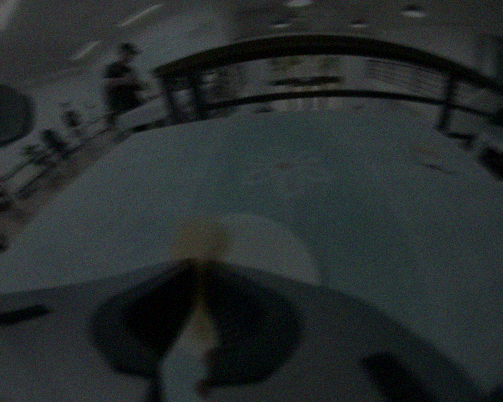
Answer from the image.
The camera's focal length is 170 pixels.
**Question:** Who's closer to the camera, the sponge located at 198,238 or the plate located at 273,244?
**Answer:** the sponge

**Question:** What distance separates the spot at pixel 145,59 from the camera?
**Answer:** 3.088m

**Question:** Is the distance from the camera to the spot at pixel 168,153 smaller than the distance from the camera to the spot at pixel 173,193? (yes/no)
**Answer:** no

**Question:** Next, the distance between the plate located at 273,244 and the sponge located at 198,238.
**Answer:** 0.093m

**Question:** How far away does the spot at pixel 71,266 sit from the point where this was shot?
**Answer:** 0.146m

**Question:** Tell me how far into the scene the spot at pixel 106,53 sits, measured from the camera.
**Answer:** 2.514m

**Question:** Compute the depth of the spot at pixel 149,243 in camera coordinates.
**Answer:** 0.190m

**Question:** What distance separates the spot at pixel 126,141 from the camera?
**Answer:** 0.511m

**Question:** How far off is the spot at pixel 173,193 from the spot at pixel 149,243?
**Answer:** 0.100m

